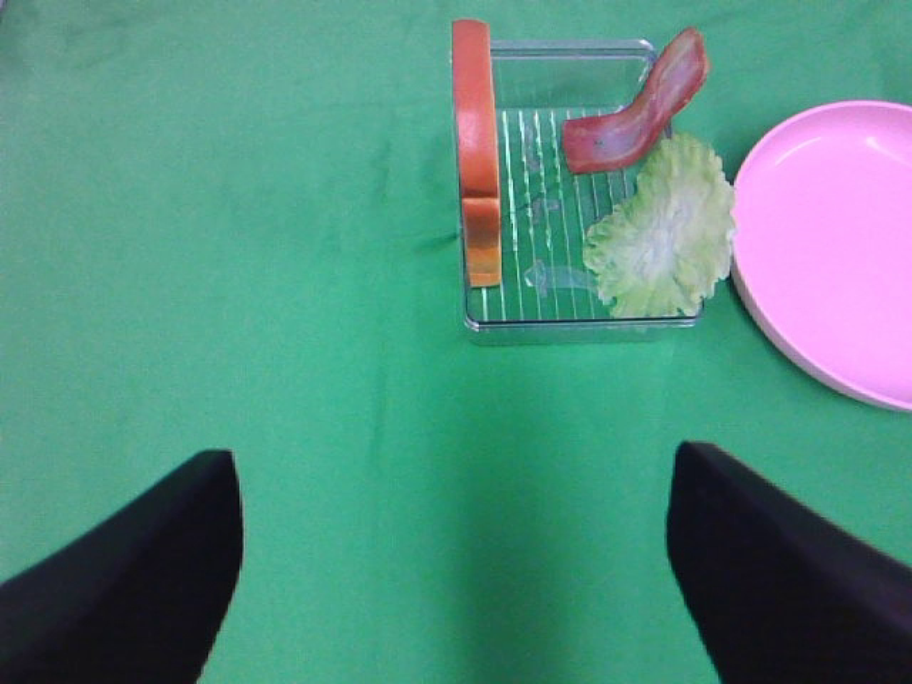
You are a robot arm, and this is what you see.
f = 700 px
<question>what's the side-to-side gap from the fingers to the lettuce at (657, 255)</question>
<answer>right 12.7cm</answer>
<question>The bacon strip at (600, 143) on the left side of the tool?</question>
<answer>no</answer>
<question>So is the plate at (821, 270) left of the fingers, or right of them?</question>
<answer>right</answer>
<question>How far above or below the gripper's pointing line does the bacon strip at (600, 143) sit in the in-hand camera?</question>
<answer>up 0.9cm</answer>
